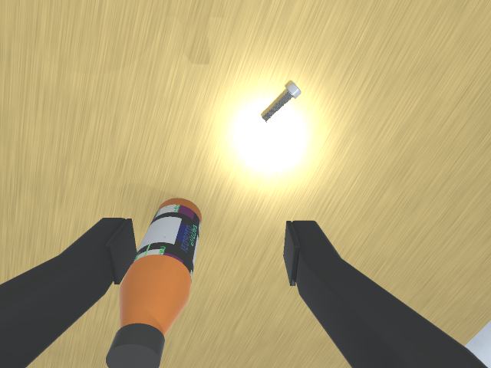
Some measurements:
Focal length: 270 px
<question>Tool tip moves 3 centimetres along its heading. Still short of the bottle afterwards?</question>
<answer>Yes.</answer>
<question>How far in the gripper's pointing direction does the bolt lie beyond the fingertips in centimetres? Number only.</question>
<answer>17.5</answer>
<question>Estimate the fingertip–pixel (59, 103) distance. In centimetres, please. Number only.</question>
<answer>23.5</answer>
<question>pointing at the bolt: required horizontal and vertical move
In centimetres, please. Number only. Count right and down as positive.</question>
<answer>(5.0, -3.2)</answer>
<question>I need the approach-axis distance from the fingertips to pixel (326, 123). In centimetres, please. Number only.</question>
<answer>18.7</answer>
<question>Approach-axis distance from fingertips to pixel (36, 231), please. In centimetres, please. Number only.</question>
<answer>17.6</answer>
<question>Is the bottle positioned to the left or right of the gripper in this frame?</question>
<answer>left</answer>
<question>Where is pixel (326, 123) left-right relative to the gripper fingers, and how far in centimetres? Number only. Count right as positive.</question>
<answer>9.5</answer>
